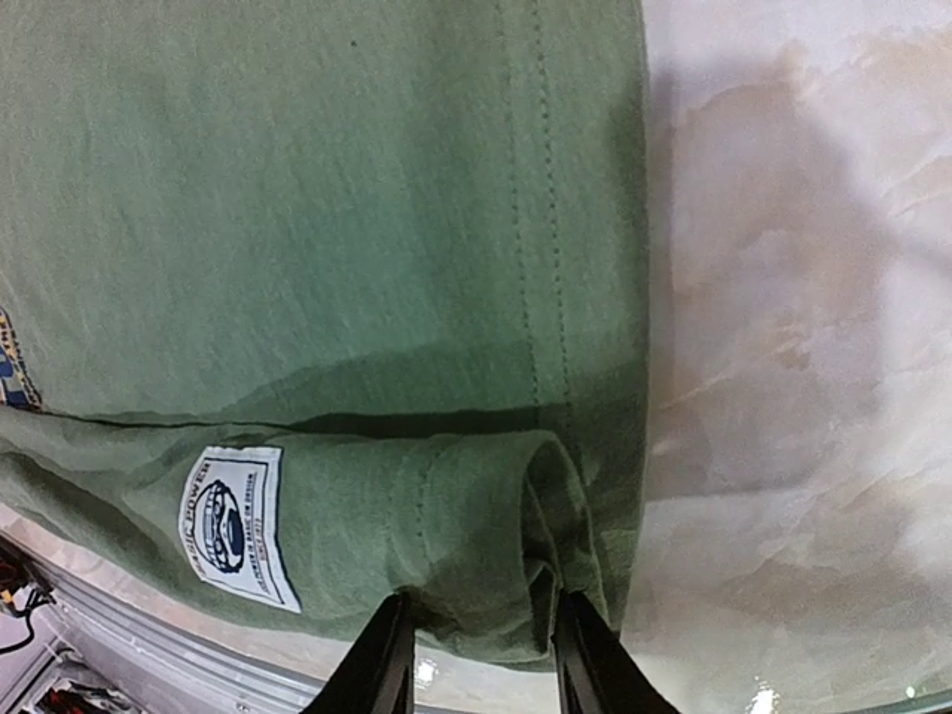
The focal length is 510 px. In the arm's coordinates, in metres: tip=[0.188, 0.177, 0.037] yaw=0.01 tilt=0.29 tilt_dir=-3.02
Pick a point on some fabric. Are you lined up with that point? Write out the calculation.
Fabric: pixel (335, 231)
Where the gripper would land: (484, 616)
Offset right in the image: about -0.037 m
Offset up in the image: about 0.068 m
Image right, in the arm's axes = (cos(yaw), sin(yaw)) = (cos(0.01), sin(0.01)) = (1.000, 0.010)
Image up, in the arm's axes = (-sin(yaw), cos(yaw)) = (-0.010, 1.000)
Move = offset right * image right + offset up * image up = -0.037 * (1.000, 0.010) + 0.068 * (-0.010, 1.000) = (-0.038, 0.068) m
New position = tip + move = (0.188, 0.177) + (-0.038, 0.068) = (0.150, 0.245) m
Distance to move = sqrt((-0.038)^2 + 0.068^2) = 0.078 m
Lined up (within 0.02 m)? 0.078 >= 0.02, so no
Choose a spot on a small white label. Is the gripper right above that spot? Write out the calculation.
Small white label: pixel (229, 502)
Where the gripper would land: (484, 616)
Offset right in the image: about -0.061 m
Offset up in the image: about 0.014 m
Image right, in the arm's axes = (cos(yaw), sin(yaw)) = (cos(0.01), sin(0.01)) = (1.000, 0.010)
Image up, in the arm's axes = (-sin(yaw), cos(yaw)) = (-0.010, 1.000)
Move = offset right * image right + offset up * image up = -0.061 * (1.000, 0.010) + 0.014 * (-0.010, 1.000) = (-0.061, 0.013) m
New position = tip + move = (0.188, 0.177) + (-0.061, 0.013) = (0.127, 0.190) m
Distance to move = sqrt((-0.061)^2 + 0.013^2) = 0.062 m
Lined up (within 0.02 m)? 0.062 >= 0.02, so no
